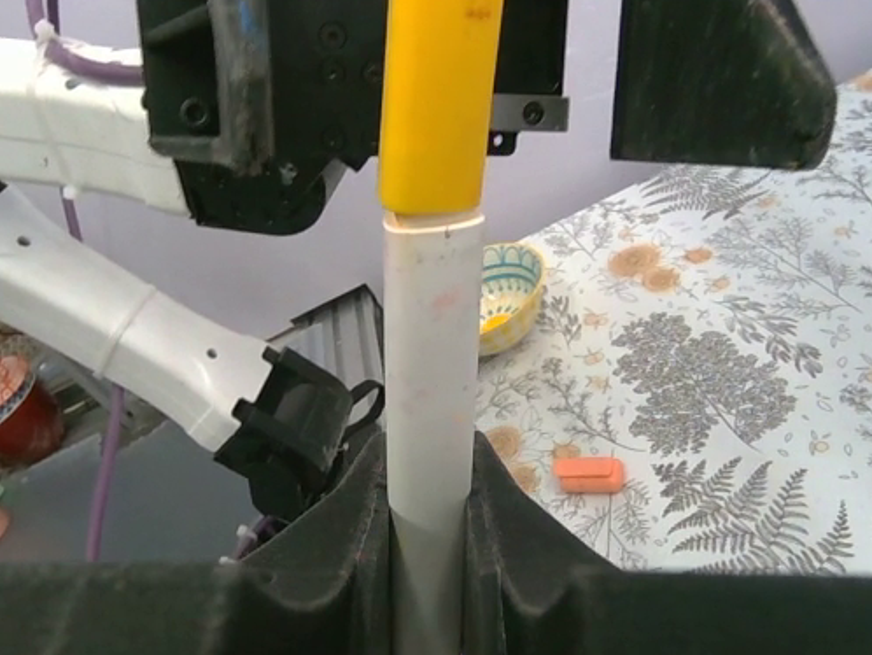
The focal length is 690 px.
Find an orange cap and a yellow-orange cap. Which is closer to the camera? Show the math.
Orange cap: pixel (590, 473), depth: about 44.7 cm
Yellow-orange cap: pixel (442, 72), depth: about 7.3 cm
Depths: 7.3 < 44.7
Answer: yellow-orange cap
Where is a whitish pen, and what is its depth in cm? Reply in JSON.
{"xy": [435, 457], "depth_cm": 9.7}
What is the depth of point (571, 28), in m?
0.638
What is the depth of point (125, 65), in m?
0.281
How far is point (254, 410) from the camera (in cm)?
41.9
